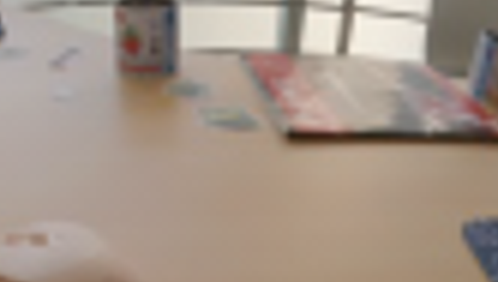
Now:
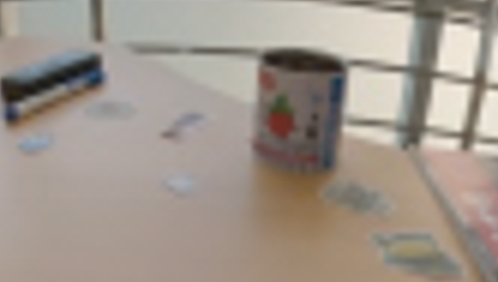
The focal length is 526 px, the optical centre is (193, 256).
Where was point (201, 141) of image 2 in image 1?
[79, 68]
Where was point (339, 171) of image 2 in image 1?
[179, 74]
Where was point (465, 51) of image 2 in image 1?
out of view
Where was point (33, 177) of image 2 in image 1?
out of view
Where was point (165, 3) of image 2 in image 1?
out of view
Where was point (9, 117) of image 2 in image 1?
out of view
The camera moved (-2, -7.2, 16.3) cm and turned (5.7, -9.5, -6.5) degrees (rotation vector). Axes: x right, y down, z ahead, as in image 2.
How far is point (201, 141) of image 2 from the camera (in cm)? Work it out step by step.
Match in image 1: (79, 68)
Lens distortion: too large to triangulate
Estimated depth ≈ 46.3 cm
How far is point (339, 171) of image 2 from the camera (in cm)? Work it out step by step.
Match in image 1: (179, 74)
Lens distortion: too large to triangulate
Estimated depth ≈ 41.8 cm
